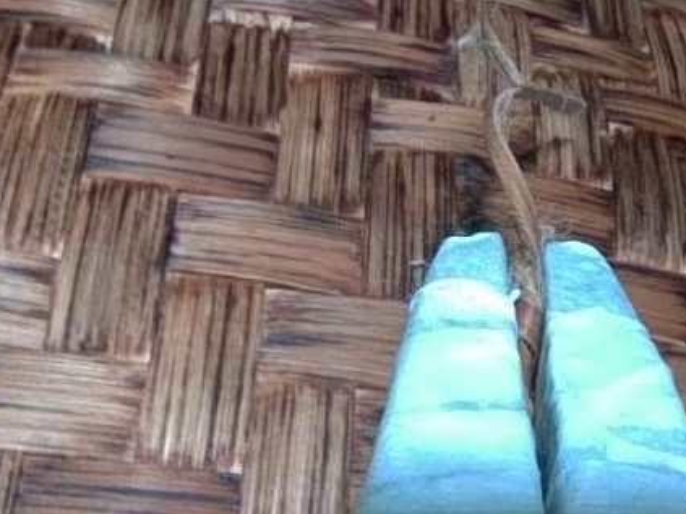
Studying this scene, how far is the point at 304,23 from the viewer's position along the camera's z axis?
161 mm

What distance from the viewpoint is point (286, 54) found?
0.519 feet

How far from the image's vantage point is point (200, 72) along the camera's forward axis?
0.510 feet

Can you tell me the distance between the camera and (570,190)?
0.159 meters

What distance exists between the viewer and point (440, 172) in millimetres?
153
